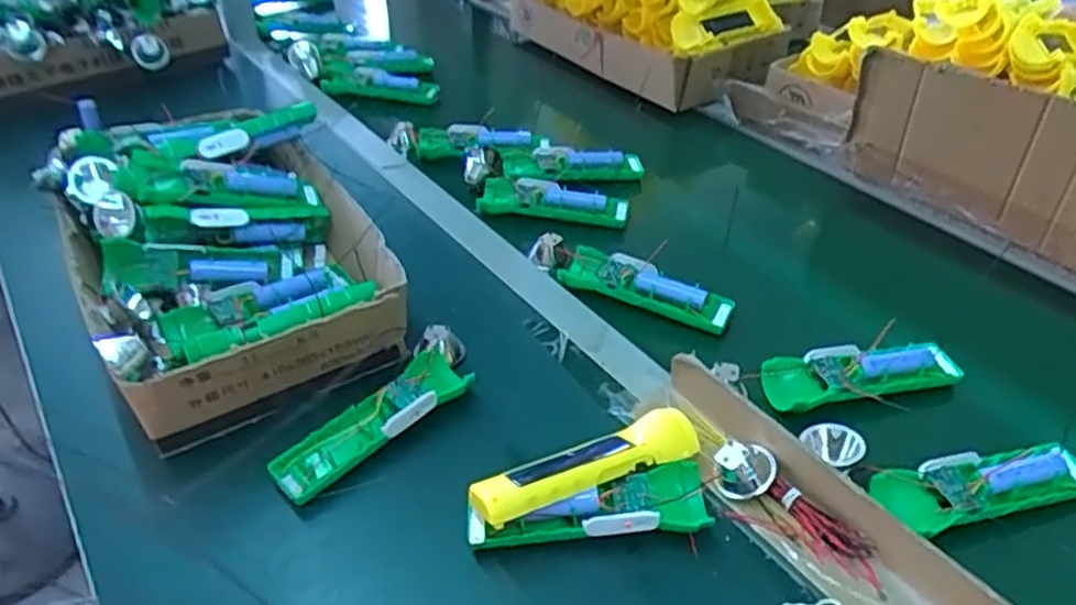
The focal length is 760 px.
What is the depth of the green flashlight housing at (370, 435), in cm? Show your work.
Opposite edges: (277, 487), (451, 365)
True size ≈ 16.4 cm
Size in the image = sqrt((451 - 277)^2 + (487 - 365)^2) = 213 px
Depth = focal length * true size / size in the image = 760 * 16.4 / 213 = 58.5 cm
